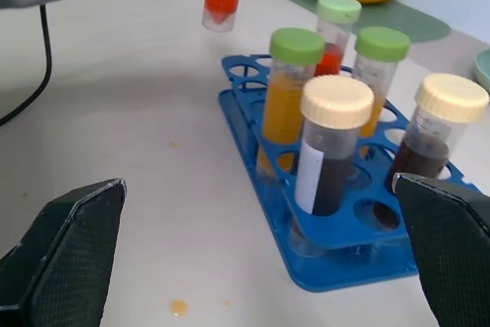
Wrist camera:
the cream cap at x=338, y=102 aperture needed: 33 millimetres
the cream cap at x=338, y=102 → the green cap at x=381, y=43 length: 97 millimetres
